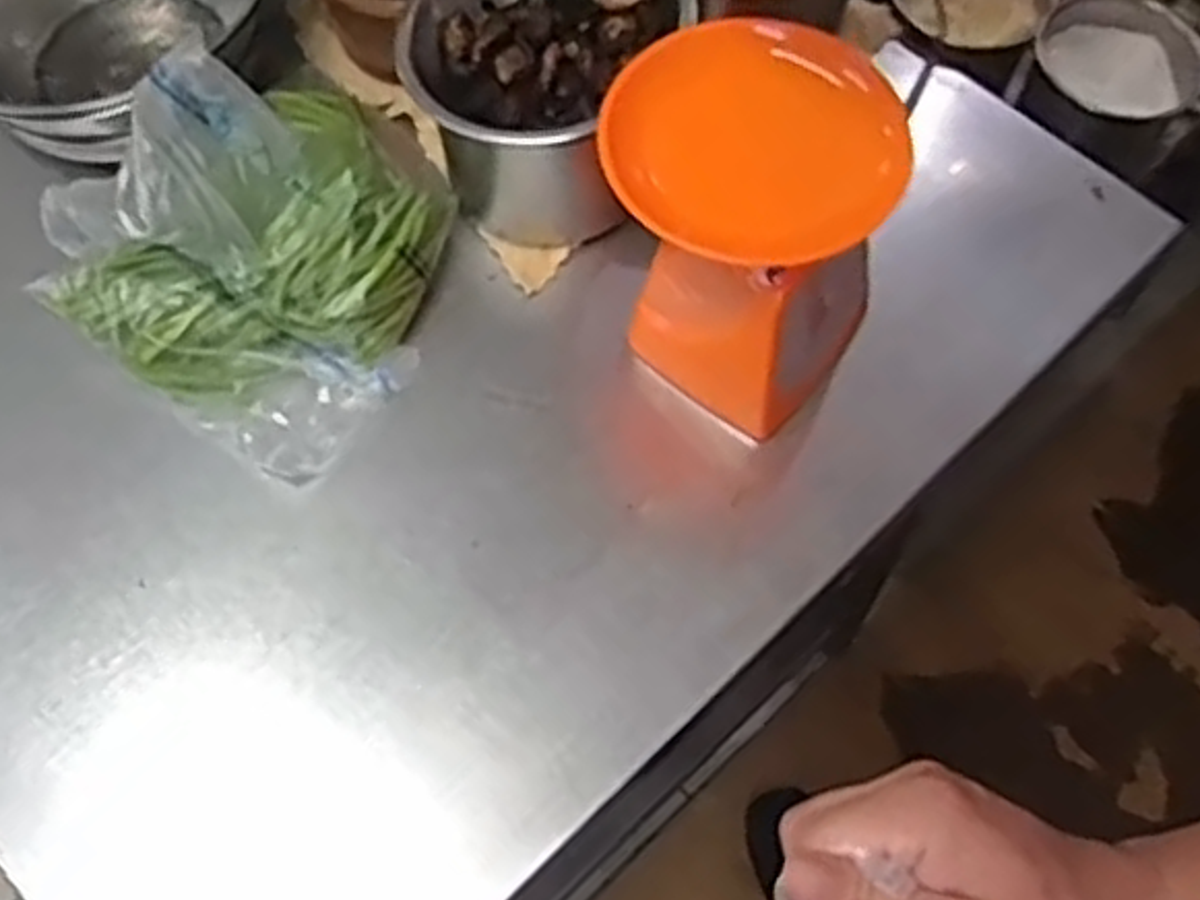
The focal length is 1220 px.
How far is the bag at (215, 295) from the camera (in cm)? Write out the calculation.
Opposite edges: (45, 192), (348, 442)
Actual size ≈ 24.0 cm
Apparent size = sqrt((348 - 45)^2 + (442 - 192)^2) = 393 px
Distance = focal length * actual size / apparent size = 1220 * 24.0 / 393 = 74.5 cm
